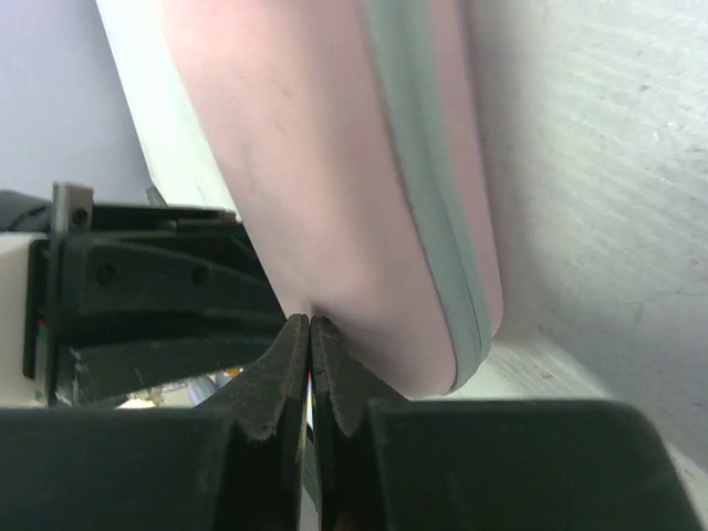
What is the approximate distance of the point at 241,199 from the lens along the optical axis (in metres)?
0.140

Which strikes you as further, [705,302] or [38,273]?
[38,273]

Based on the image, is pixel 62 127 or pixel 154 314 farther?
pixel 62 127

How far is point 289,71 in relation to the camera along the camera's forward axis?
0.104 meters

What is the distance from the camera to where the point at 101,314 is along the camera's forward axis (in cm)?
15.6

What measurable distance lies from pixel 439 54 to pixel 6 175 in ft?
2.418

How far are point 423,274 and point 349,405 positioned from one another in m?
0.053

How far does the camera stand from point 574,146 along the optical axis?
10.7cm

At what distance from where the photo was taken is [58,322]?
0.486 ft

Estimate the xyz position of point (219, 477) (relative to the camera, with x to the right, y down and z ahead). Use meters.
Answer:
(-0.009, 0.014, 0.031)

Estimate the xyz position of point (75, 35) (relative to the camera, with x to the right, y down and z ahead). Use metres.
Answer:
(-0.362, -0.299, 0.596)

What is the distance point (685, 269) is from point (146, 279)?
0.481 ft

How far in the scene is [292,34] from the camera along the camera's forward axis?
3.94 inches

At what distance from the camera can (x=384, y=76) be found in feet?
0.339

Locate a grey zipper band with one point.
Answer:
[420, 166]

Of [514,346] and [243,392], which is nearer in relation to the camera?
[243,392]

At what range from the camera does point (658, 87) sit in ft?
0.290
